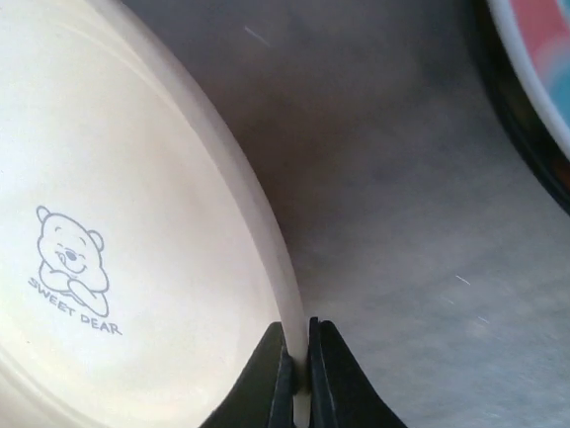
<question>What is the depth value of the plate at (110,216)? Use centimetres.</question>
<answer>12.1</answer>
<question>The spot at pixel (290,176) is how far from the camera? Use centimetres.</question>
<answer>15.2</answer>
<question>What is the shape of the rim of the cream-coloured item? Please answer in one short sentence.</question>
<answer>The visible rim is curved.</answer>
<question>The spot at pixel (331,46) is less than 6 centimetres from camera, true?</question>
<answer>No</answer>
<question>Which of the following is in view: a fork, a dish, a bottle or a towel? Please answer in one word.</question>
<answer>Dish</answer>
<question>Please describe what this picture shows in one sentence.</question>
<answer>A dark gripper is positioned at the rim of a cream-coloured dish decorated with a cartoon bear, which rests on a grey surface near the edge of a multicoloured round object.</answer>
